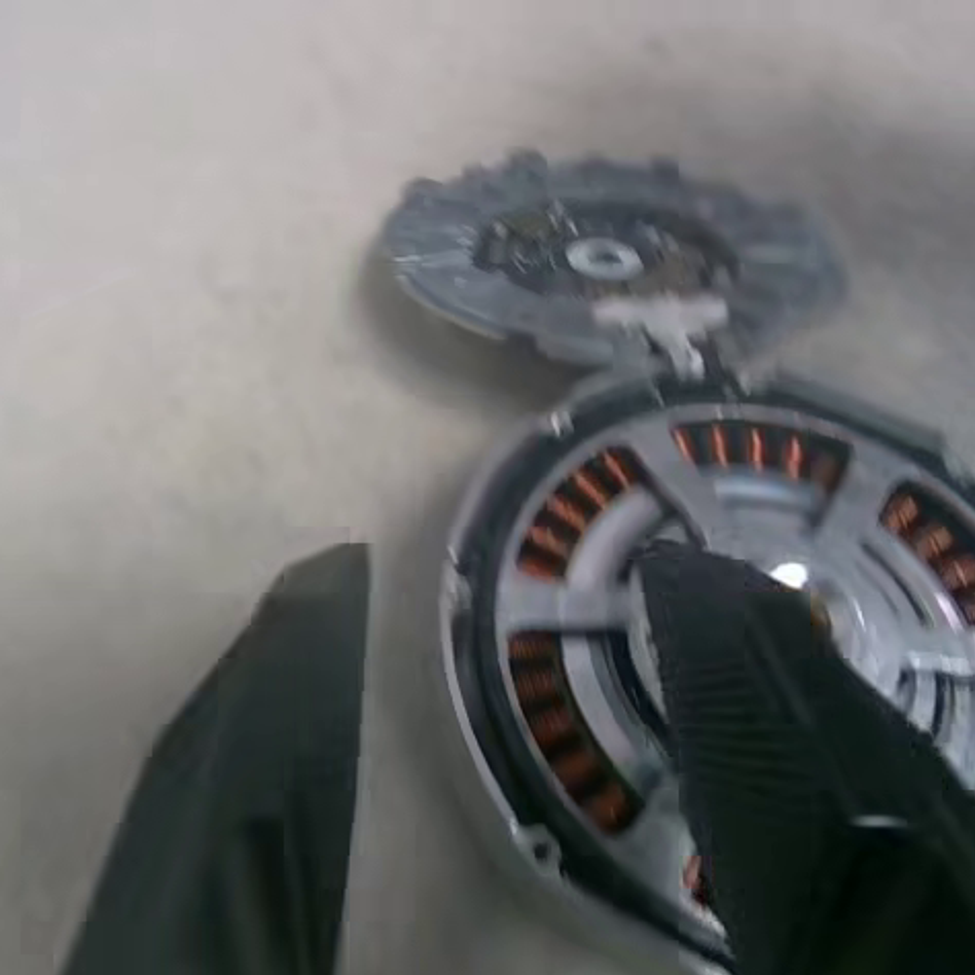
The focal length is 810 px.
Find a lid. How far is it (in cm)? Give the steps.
Location: (605, 262)
Edges: (383, 239), (841, 285)
Apparent size = sqrt((841 - 383)^2 + (285 - 239)^2) = 460 px
True size: about 9.4 cm
Depth = focal length * true size / apparent size = 810 * 9.4 / 460 = 16.6 cm
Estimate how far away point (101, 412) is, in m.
0.164
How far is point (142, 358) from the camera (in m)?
0.173
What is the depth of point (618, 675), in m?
0.116
